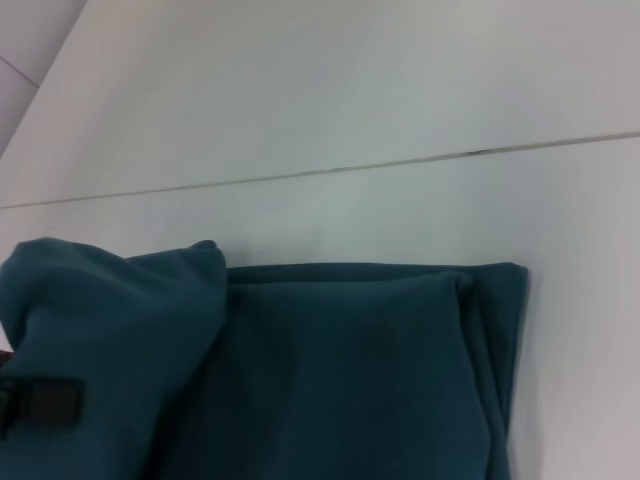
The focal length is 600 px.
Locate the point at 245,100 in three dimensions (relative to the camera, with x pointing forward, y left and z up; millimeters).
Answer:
(582, 77, 136)

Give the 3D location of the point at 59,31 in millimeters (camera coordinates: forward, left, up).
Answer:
(949, 414, 327)

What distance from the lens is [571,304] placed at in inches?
12.44

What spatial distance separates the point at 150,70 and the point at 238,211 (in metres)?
0.319

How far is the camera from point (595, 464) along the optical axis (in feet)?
0.901

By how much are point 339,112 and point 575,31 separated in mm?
182

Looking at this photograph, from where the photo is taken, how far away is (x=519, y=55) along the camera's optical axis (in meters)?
0.420

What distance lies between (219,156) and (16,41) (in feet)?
1.740

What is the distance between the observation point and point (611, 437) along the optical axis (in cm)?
27.6

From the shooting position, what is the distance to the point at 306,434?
354 millimetres

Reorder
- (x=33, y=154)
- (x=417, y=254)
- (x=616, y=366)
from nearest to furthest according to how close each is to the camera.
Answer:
(x=616, y=366), (x=417, y=254), (x=33, y=154)

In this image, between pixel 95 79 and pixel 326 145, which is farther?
pixel 95 79

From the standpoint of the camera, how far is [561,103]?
38.1 cm

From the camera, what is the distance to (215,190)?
21.15 inches

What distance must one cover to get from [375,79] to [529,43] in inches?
4.84

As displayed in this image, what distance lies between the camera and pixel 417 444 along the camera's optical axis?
0.321 m

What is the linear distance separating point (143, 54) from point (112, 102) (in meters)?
0.074

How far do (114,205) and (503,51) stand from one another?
1.325 feet

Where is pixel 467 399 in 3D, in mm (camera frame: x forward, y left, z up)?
(320, -74, -83)

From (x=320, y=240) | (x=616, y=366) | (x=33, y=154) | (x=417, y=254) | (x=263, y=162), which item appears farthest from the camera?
(x=33, y=154)

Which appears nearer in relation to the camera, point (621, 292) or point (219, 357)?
point (621, 292)

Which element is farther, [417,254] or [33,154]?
[33,154]

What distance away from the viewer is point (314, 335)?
1.259 feet
